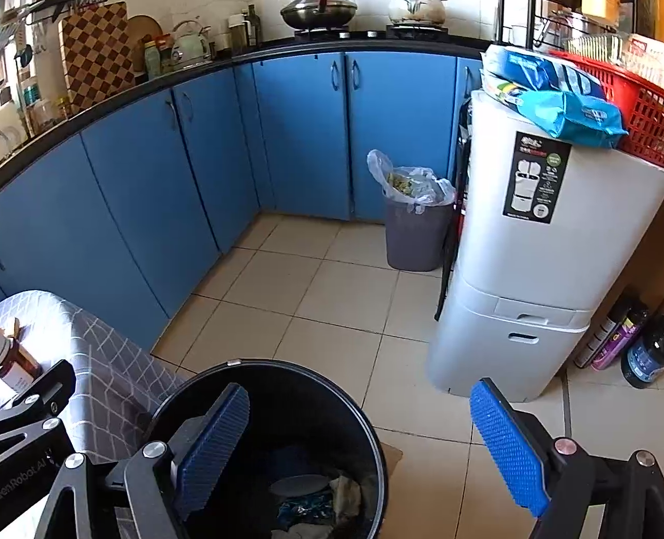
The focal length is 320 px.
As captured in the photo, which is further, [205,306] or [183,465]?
[205,306]

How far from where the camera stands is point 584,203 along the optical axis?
1.117 ft

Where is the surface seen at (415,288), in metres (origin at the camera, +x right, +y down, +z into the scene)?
(0.289, 0.063, 1.073)

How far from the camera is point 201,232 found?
1.106 metres

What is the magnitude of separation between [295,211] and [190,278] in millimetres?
573

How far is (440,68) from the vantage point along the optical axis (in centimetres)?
84.3

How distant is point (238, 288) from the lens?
1.144 m

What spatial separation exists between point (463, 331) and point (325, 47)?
100.4 centimetres

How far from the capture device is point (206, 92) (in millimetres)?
938

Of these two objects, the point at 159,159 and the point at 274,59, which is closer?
the point at 159,159

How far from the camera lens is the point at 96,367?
0.716 feet

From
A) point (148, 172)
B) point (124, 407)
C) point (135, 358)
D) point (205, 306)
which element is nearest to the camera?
point (124, 407)

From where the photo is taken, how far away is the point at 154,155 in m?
0.811

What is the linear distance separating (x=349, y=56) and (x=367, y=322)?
0.906 m

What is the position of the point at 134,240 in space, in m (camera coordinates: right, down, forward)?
(-0.589, -0.098, 0.806)

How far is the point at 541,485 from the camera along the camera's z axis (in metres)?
0.049

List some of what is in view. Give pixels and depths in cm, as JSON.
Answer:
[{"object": "blue wrapper", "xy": [303, 509], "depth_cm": 33.9}]

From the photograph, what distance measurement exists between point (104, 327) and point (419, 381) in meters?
0.756
